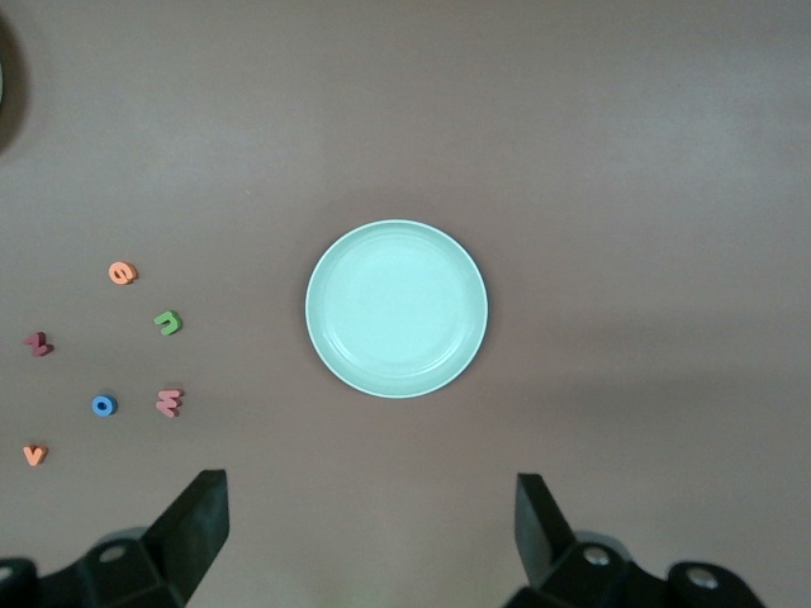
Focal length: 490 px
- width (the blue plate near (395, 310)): 19.8 cm
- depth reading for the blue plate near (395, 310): 55.6 cm
